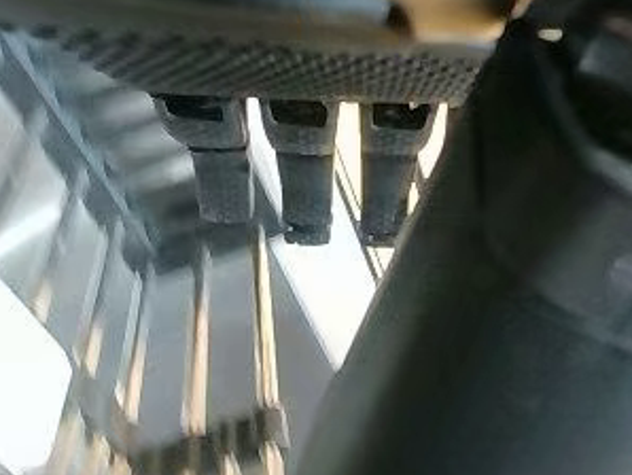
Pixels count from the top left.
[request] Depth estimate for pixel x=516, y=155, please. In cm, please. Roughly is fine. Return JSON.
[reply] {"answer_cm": 5}
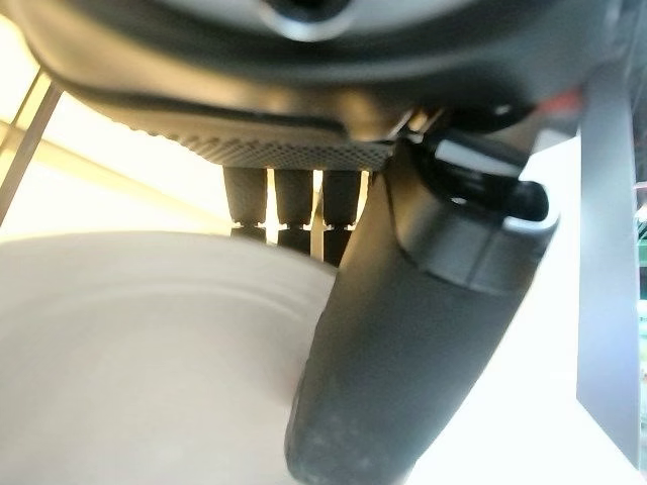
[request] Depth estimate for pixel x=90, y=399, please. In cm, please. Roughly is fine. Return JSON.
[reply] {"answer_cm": 12}
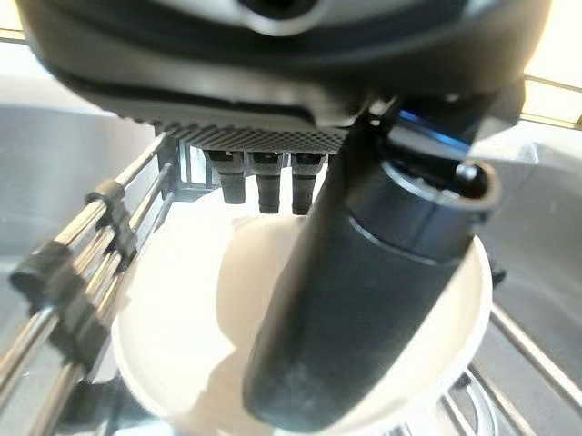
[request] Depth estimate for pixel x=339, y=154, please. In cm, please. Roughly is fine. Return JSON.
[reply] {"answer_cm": 6}
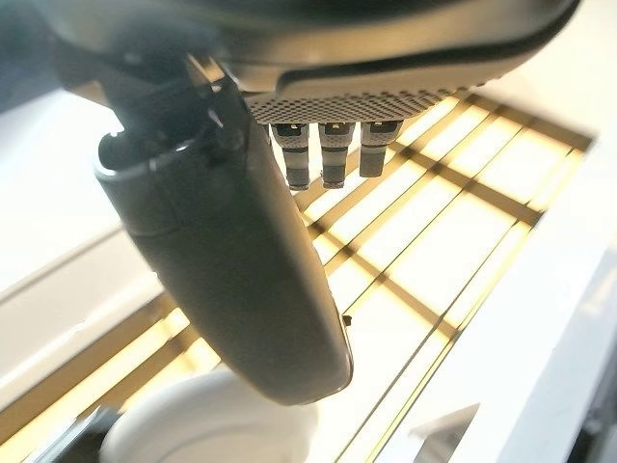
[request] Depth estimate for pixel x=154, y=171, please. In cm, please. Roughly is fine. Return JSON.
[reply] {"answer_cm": 5}
